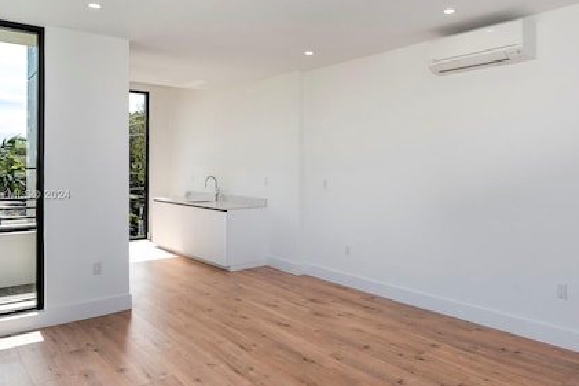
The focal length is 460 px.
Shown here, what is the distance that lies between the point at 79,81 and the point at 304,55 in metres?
2.22

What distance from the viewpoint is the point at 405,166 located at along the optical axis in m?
4.64

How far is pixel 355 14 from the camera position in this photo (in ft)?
11.8

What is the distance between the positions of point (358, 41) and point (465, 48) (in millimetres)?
1094

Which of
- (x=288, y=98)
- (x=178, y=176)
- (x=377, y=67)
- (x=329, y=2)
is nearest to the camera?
(x=329, y=2)

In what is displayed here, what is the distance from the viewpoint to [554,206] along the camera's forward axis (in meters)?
3.43

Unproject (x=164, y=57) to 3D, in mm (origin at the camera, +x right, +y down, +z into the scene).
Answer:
(-1376, -1521, 5290)

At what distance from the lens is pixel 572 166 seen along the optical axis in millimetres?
3309

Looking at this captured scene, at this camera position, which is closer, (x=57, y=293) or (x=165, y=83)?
(x=57, y=293)

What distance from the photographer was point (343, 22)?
3.83m

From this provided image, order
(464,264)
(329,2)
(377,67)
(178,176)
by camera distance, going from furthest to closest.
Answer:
(178,176) > (377,67) > (464,264) > (329,2)

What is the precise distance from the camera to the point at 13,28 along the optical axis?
164 inches

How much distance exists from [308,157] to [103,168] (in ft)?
7.97

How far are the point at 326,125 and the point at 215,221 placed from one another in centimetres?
203

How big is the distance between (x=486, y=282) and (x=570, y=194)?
41.9 inches

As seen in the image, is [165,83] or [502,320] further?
[165,83]

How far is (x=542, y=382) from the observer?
2.85m

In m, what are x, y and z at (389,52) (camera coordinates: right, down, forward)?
(1.07, -1.49, 4.78)

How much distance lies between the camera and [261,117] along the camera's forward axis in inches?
260

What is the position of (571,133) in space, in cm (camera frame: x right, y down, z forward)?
(215, -45, 331)

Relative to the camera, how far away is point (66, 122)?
434cm

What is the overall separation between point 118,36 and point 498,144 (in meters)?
3.61

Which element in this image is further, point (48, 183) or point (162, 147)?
point (162, 147)
